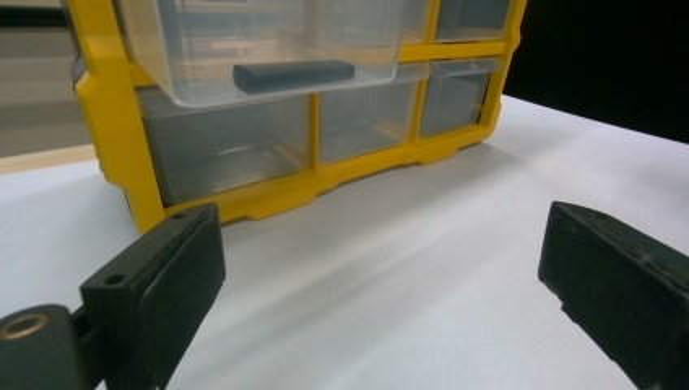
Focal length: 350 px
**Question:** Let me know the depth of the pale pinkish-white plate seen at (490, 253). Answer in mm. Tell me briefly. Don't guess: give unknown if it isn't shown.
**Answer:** unknown

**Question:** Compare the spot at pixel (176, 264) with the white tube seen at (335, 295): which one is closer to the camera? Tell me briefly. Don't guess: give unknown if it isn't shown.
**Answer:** unknown

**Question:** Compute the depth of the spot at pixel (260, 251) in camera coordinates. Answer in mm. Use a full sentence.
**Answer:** The picture puts the spot at pixel (260, 251) at a depth of 244 mm.

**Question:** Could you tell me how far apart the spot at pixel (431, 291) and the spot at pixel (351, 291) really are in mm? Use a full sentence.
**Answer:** Measured point to point, the spot at pixel (431, 291) and the spot at pixel (351, 291) are 51 mm apart.

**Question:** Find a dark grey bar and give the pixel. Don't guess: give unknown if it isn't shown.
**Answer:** (294, 75)

